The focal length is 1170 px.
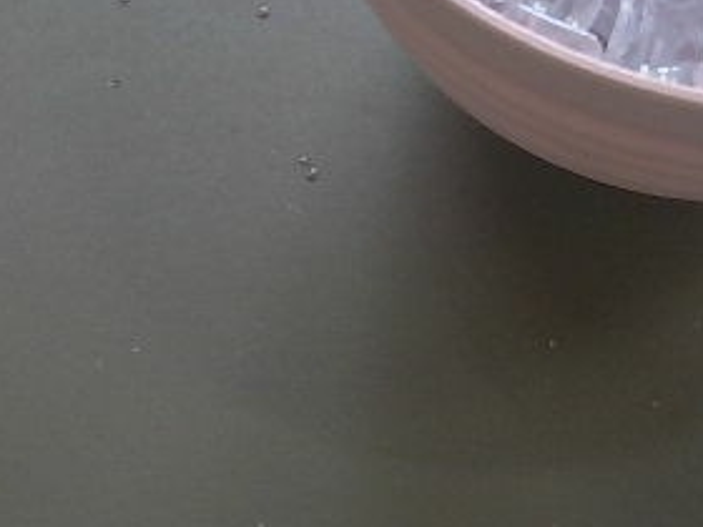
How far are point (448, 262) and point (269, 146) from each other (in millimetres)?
56

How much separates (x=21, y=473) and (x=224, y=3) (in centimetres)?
13.4

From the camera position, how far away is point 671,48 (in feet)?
0.79

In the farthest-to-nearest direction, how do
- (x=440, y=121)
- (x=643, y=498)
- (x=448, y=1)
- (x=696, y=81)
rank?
(x=440, y=121) → (x=643, y=498) → (x=696, y=81) → (x=448, y=1)

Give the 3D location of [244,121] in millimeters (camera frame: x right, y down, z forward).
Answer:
(-28, -37, 304)

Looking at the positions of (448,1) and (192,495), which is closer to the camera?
(448,1)

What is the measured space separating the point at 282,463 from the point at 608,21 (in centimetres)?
12.2

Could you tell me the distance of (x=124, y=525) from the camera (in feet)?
0.86

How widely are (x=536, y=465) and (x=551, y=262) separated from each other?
50 millimetres

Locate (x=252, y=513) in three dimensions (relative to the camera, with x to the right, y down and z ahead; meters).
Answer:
(-0.021, 0.054, 0.262)

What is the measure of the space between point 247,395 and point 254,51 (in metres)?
0.10

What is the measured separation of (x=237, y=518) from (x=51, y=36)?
0.14 meters

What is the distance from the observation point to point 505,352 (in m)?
0.28

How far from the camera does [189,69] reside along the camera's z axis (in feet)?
1.02

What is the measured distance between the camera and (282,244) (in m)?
0.29

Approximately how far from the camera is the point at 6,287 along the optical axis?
287 millimetres

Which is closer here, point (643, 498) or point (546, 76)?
point (546, 76)

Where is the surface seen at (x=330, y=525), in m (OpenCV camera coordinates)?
(-0.004, 0.057, 0.260)

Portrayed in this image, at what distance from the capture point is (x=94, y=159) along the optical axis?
301 millimetres

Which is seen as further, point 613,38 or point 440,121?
point 440,121

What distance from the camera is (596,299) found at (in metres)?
0.28

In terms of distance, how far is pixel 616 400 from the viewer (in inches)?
10.57

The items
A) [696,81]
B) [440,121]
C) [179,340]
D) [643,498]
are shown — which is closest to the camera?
[696,81]
